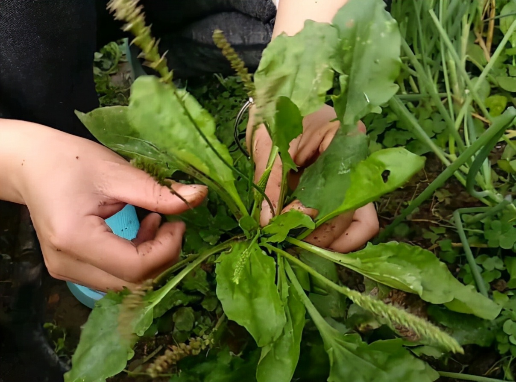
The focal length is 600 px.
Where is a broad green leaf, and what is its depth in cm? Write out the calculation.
Pixel: (417, 275)
Edges: (321, 249), (500, 308)
Span in pixels = √((500 - 321)² + (308 - 249)²) = 188 px
Actual span ≈ 13.3 cm
Depth = focal length × actual span / span in pixels = 600 × 13.3 / 188 = 42.4 cm
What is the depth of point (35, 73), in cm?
52.3
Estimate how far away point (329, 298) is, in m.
0.466
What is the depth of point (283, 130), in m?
0.398
